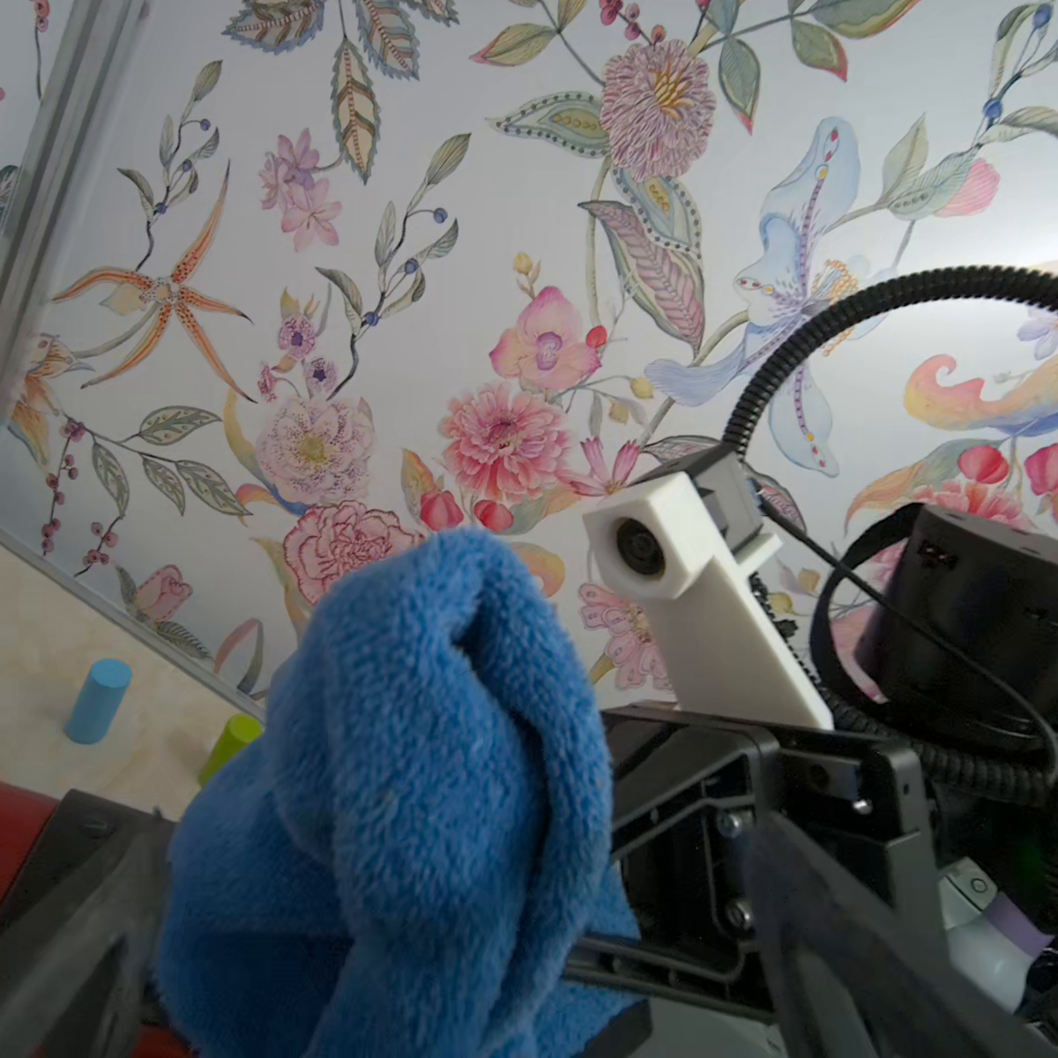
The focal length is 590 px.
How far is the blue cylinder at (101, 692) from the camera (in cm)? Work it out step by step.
Real span ≈ 6.5 cm
Edge pixels: (79, 742), (116, 660)
Span in the image = √((116 - 79)² + (742 - 660)²) = 90 px
Depth = focal length · real span / span in the image = 590 · 6.5 / 90 = 42.6 cm
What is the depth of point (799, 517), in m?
0.547
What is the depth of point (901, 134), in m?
0.471
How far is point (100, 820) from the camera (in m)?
0.212
